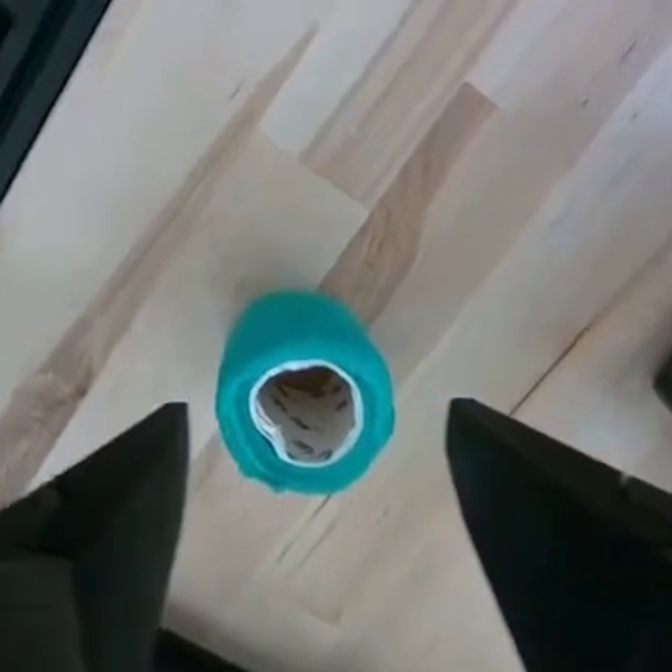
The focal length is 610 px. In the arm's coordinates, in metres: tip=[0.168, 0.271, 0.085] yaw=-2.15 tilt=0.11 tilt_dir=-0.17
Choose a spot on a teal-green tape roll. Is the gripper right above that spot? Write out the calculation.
Teal-green tape roll: pixel (305, 391)
Going straight down, the gripper lands at: (325, 364)
Offset right in the image ~ -0.005 m
Offset up in the image ~ -0.023 m
Image right, in the arm's axes = (cos(yaw), sin(yaw)) = (cos(-2.15), sin(-2.15)) = (-0.547, -0.837)
Image up, in the arm's axes = (-sin(yaw), cos(yaw)) = (0.837, -0.547)
Move = offset right * image right + offset up * image up = -0.005 * (-0.547, -0.837) + (-0.023) * (0.837, -0.547) = (-0.017, 0.017) m
Goal = tip + move = (0.168, 0.271) + (-0.017, 0.017) = (0.151, 0.288) m
Distance to move = sqrt((-0.017)**2 + 0.017**2) = 0.024 m
Lined up (within 0.02 m)? 0.024 >= 0.02, so no
